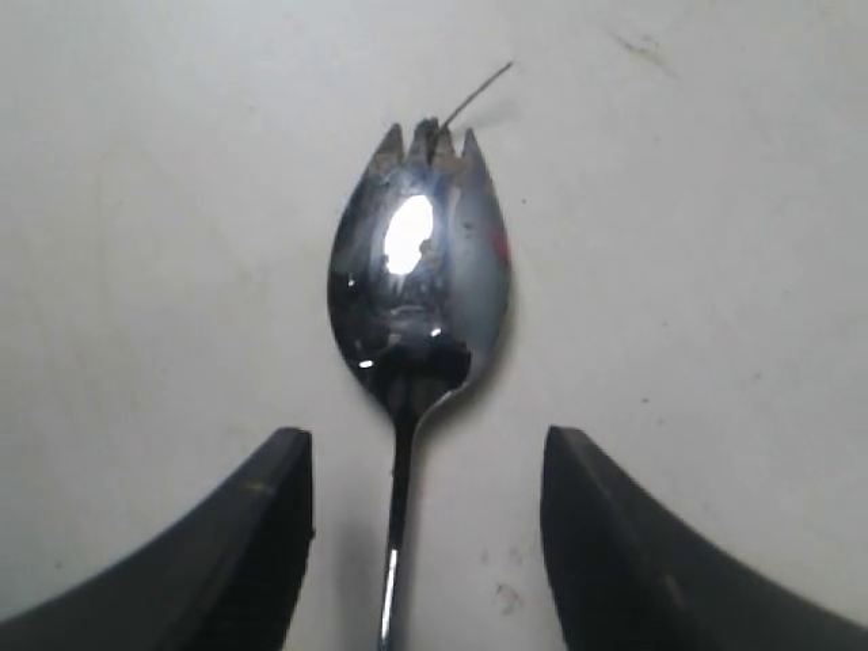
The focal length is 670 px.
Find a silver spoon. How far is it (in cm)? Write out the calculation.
Location: (414, 290)
Endpoints: (342, 357), (492, 357)
Size in the image = 492 - 342 = 150 px
Real size: about 3.2 cm
Depth = focal length * real size / size in the image = 670 * 3.2 / 150 = 14.3 cm
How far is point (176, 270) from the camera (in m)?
0.153
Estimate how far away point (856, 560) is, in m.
0.147
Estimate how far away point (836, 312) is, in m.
0.149
